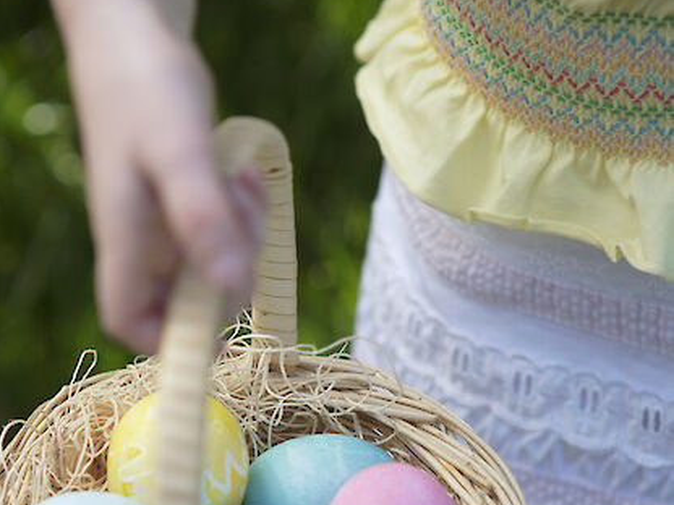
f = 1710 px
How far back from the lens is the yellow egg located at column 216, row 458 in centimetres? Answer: 57.3
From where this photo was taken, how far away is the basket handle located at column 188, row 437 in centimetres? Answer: 43.5
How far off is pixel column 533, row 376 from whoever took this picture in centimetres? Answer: 62.0
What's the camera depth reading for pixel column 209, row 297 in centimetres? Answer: 44.3
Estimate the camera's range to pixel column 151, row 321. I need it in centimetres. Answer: 46.3
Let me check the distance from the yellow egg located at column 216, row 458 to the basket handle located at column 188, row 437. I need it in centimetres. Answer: 13.8
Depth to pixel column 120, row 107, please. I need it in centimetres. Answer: 43.1
